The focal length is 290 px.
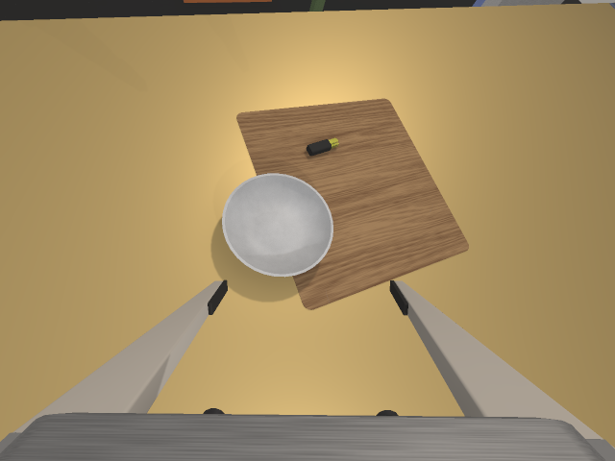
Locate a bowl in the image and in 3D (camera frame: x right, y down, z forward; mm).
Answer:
[278, 225], at (-37, -7, 360)

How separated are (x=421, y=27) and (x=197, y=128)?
1.823 ft

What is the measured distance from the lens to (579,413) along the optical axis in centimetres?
37.6

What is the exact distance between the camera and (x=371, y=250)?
0.386m

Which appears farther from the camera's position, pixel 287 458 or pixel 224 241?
pixel 224 241

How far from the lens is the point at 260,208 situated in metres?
0.362

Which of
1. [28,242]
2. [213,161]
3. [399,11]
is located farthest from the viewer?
[399,11]

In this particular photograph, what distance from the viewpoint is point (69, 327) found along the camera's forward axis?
27.1 centimetres

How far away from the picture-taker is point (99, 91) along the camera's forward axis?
37.0cm

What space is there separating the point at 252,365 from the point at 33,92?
415mm

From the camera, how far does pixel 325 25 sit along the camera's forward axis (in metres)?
0.542

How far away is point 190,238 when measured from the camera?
33.1cm

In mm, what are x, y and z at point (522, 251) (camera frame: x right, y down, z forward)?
(343, 33, 457)

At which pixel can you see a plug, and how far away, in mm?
[322, 146], 415 mm

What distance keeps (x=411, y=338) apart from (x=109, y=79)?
0.517m

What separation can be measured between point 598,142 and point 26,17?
221.8 cm

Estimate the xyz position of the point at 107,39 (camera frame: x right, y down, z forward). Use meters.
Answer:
(-0.282, -0.268, 0.403)

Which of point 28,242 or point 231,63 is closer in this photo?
point 28,242

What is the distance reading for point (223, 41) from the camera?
1.504ft
